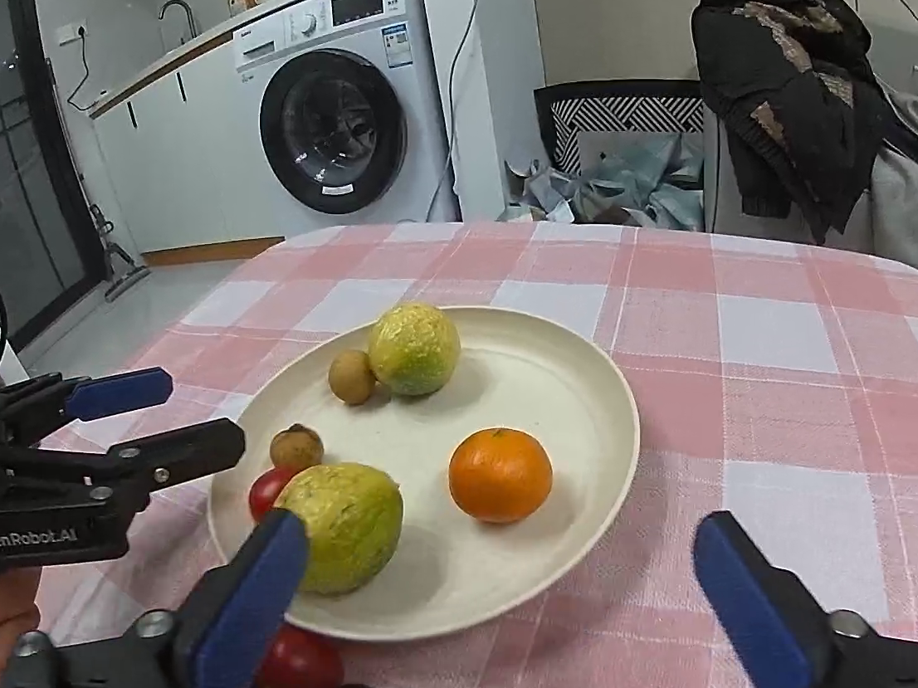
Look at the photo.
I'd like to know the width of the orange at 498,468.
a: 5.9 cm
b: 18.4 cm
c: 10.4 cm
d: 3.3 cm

d

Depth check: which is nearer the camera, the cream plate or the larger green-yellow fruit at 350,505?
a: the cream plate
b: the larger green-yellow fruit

b

